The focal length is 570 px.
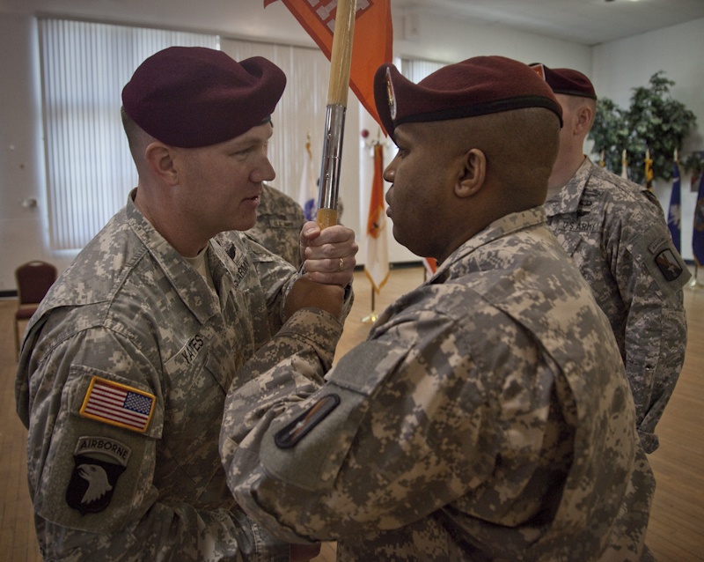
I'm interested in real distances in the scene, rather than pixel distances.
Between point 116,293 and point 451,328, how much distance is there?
64cm

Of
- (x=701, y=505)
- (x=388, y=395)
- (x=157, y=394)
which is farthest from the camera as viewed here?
(x=701, y=505)

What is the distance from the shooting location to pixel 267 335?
1.53 m

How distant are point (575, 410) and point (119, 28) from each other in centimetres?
899

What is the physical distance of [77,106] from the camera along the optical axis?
800cm

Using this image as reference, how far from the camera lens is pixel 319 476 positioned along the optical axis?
79cm

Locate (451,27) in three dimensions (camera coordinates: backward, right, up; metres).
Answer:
(-10.67, 1.85, 4.74)

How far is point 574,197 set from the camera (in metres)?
2.32

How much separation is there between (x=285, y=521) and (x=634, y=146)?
11.2m

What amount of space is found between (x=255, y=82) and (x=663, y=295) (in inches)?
65.0

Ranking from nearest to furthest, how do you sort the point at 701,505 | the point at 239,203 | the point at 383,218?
the point at 239,203
the point at 701,505
the point at 383,218

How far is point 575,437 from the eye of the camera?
2.62 ft

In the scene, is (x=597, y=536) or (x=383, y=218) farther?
(x=383, y=218)

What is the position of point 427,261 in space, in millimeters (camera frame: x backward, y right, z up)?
(-6684, 883, 232)

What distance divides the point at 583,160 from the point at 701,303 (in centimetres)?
636

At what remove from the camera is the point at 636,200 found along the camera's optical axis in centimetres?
220

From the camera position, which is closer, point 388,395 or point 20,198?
point 388,395

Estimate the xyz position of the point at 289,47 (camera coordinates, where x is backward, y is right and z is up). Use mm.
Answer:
(-9383, -1037, 3849)

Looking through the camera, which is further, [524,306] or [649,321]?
[649,321]

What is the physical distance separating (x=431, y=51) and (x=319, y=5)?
971cm

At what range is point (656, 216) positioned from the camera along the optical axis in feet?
7.16

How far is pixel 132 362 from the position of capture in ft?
3.30

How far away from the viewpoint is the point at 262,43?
913 cm
